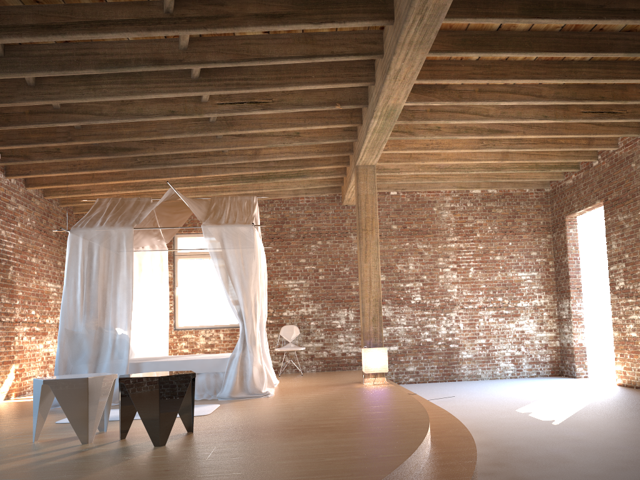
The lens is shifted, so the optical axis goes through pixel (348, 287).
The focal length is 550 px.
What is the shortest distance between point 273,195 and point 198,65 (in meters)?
5.28

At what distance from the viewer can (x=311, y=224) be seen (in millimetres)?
10471

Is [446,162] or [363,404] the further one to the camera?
[446,162]

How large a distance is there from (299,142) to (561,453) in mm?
5122

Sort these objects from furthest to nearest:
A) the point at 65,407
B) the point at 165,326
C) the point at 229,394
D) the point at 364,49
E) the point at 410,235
the point at 410,235 > the point at 165,326 > the point at 229,394 > the point at 364,49 > the point at 65,407

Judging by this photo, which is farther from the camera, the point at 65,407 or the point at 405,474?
the point at 65,407

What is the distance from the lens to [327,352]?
10314 millimetres

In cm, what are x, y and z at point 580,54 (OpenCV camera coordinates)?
(231, -232, 549)

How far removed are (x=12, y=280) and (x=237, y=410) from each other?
4551 mm

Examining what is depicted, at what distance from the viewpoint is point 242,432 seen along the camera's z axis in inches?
168

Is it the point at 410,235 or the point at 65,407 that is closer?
the point at 65,407

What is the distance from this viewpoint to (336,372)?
10083 millimetres

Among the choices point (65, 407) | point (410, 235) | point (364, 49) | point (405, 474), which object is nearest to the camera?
point (405, 474)

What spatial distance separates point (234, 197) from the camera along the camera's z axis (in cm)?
768

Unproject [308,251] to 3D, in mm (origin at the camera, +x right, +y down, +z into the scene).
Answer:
(-742, -684, 10435)

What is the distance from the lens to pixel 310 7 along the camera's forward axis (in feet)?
15.2

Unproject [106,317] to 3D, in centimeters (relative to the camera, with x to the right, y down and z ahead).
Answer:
(-290, 36, 664)

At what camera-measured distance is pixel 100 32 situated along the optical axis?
4.47m

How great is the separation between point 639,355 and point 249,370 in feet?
18.9

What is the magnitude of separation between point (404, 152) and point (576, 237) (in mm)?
4127

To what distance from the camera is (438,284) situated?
1060cm

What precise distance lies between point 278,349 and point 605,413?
535 centimetres

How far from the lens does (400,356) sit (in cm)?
1042
